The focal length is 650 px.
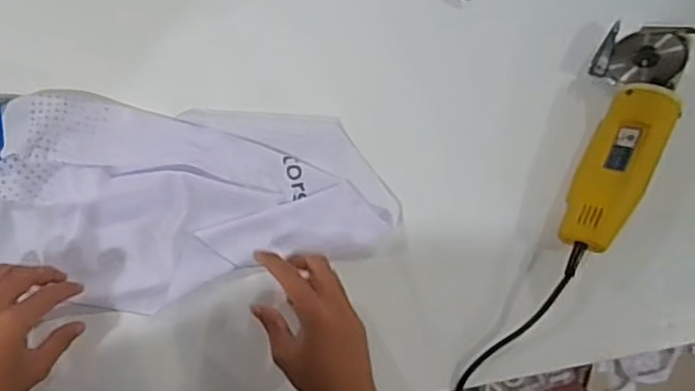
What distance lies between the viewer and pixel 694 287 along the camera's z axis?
0.75 m

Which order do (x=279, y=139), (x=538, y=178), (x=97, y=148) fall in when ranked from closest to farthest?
(x=97, y=148)
(x=279, y=139)
(x=538, y=178)

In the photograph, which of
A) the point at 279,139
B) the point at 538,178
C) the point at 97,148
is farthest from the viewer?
the point at 538,178

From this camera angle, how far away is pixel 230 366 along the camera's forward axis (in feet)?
2.01

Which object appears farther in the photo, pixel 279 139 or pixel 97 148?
pixel 279 139

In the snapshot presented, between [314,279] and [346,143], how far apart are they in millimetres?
162

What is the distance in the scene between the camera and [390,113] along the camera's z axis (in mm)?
706

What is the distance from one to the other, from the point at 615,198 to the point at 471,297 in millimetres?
165

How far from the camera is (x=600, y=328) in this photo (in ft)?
2.38

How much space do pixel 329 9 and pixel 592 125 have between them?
0.30 metres

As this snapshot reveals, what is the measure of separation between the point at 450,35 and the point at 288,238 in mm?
281

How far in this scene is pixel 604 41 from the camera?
76.1 cm

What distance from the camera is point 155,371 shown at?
0.59 meters

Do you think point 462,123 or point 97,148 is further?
point 462,123

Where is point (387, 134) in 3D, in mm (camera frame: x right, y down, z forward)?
(37, -63, 700)

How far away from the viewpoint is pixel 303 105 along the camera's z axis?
693 mm

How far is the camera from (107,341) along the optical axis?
57.7cm

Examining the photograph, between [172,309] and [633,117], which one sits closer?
[172,309]

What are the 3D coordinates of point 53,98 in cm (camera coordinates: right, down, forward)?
(-27.6, -9.3, 57.4)

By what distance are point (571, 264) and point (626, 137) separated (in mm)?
134

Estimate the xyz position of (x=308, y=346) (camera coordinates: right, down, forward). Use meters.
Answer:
(-0.035, 0.130, 0.555)

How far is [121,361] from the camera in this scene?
0.58 m

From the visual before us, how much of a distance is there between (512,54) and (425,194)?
17.9 centimetres
